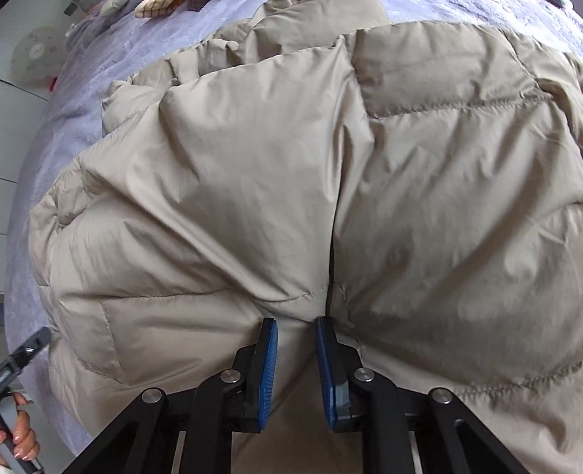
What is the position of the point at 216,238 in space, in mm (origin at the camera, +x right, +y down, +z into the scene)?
(-29, 0, 97)

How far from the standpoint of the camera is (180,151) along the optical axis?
93mm

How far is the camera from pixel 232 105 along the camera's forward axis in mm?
89

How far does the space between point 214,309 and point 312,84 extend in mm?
100

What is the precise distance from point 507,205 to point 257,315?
0.345 ft

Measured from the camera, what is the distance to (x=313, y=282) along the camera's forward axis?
0.328ft

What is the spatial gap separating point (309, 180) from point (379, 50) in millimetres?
66

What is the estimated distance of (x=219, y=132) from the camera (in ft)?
0.291

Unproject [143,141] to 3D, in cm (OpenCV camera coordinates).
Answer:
(-6.7, -4.5, 9.9)

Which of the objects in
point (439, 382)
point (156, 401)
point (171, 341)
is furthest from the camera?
point (171, 341)

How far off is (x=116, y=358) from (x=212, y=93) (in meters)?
0.144

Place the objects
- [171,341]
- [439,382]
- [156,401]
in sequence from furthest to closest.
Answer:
[171,341], [439,382], [156,401]

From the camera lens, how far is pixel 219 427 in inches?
1.94

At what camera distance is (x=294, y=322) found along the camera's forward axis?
0.107m

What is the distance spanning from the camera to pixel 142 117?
4.02 inches

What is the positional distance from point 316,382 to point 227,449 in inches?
2.30

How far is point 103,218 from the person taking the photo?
10.4cm

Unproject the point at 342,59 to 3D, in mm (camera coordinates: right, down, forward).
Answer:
(21, -76, 90)

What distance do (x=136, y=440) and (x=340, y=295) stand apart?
8.9cm

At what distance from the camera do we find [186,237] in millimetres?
95

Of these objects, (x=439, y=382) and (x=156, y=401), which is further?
(x=439, y=382)

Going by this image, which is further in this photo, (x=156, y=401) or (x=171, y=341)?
(x=171, y=341)

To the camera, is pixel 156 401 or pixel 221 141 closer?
pixel 156 401
